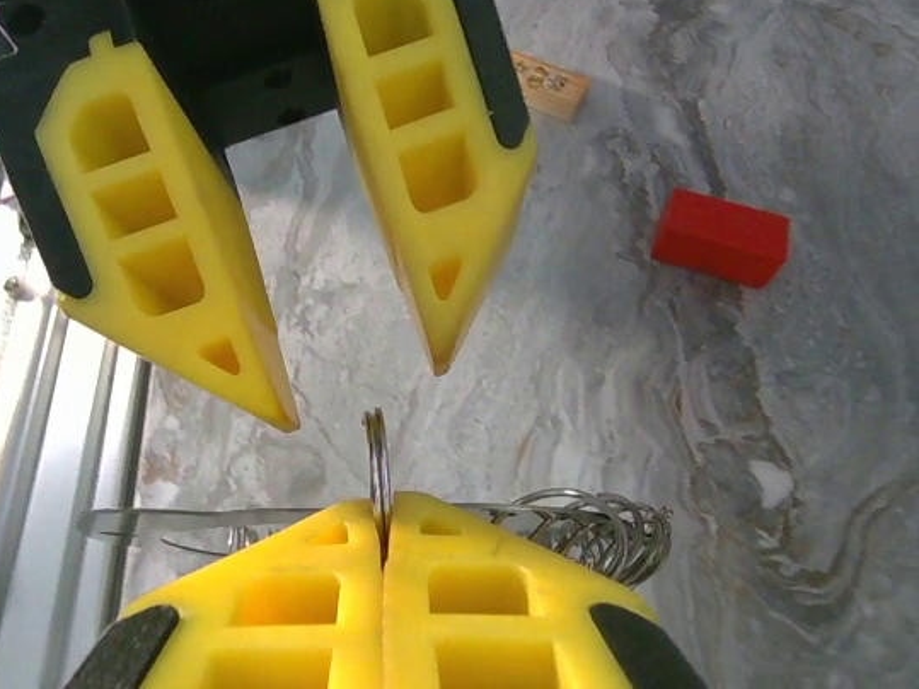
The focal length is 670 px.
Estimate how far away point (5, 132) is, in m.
0.10
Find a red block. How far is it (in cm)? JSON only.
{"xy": [718, 236], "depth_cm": 34.0}
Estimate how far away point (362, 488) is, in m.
0.30
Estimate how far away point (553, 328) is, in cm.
34.7
